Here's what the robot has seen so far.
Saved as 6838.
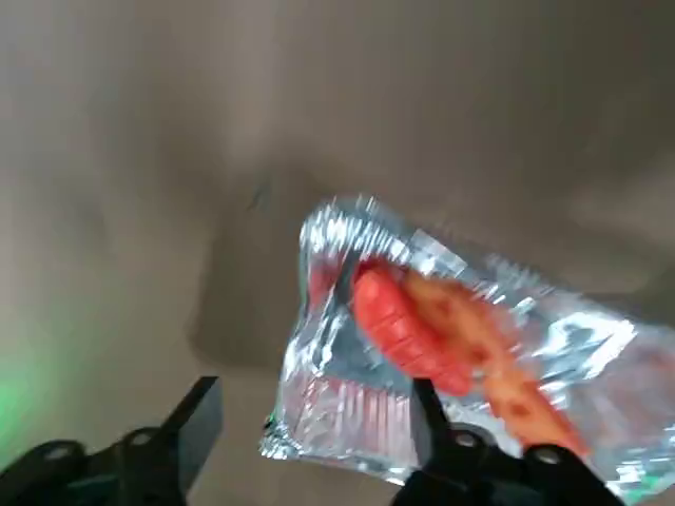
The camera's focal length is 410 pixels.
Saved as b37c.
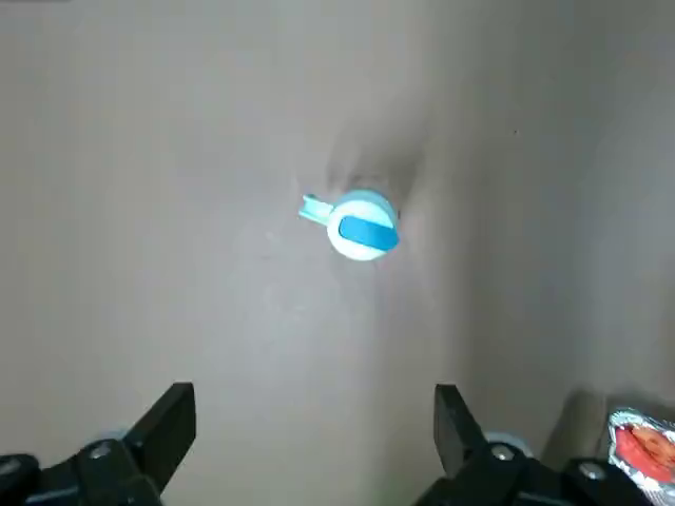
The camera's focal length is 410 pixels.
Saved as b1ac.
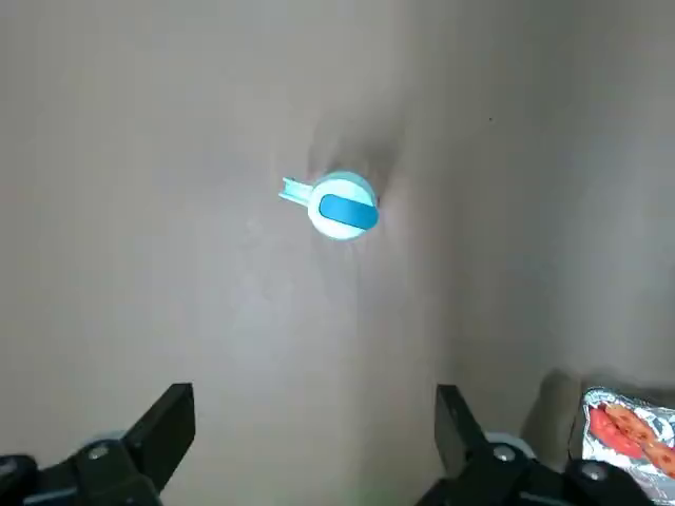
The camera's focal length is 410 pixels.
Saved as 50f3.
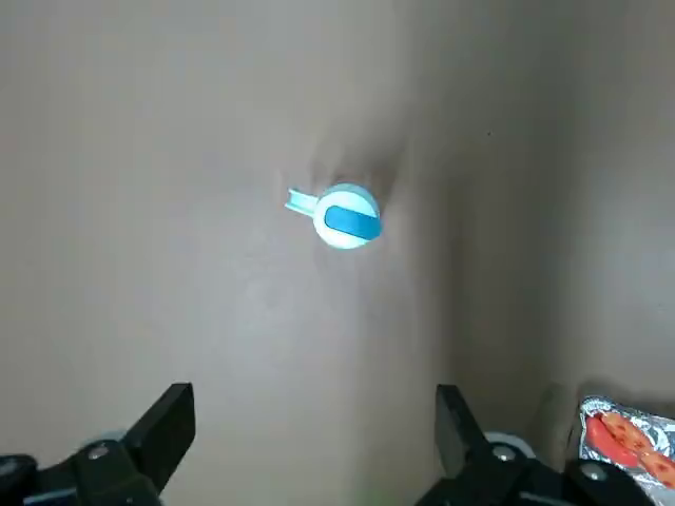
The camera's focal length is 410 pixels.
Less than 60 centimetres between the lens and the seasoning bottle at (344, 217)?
yes
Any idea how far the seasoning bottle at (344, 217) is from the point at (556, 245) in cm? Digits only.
36.0
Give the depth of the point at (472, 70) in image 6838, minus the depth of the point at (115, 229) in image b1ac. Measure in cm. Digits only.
-41.1
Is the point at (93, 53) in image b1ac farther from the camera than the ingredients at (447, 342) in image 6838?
yes
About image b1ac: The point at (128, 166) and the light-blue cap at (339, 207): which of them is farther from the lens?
point at (128, 166)
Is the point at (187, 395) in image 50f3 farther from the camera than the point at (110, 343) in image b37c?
no
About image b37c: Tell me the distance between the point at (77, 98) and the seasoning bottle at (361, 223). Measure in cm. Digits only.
46.8
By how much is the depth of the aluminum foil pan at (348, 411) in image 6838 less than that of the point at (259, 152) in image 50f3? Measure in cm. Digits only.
36.5
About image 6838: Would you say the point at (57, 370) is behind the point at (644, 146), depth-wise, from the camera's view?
yes
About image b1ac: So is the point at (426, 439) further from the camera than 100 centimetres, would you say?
no
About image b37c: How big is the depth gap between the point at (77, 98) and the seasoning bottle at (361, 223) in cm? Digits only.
19.7
